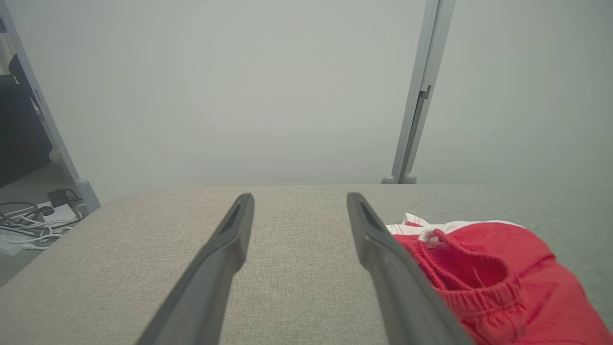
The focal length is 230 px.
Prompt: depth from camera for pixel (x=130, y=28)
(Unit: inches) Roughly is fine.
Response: 21 inches

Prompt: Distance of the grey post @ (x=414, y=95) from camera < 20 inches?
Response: no

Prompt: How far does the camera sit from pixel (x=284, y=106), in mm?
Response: 625 millimetres

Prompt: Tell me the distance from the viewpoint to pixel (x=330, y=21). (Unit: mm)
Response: 541 millimetres

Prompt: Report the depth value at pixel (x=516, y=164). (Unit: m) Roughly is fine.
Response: 0.73 metres

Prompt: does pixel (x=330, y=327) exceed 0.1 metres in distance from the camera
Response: yes

